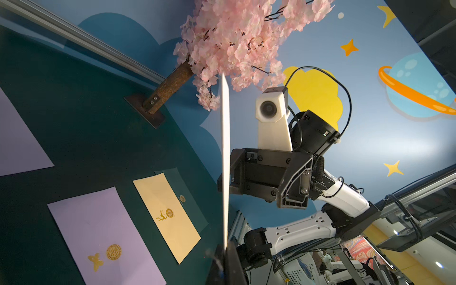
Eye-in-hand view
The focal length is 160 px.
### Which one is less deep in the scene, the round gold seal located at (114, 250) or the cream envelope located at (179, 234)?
the round gold seal

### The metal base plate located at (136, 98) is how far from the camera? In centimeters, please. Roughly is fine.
60cm

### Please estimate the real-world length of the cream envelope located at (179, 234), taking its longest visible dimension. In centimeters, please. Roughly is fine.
21cm

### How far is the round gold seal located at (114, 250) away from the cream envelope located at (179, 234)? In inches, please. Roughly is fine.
6in

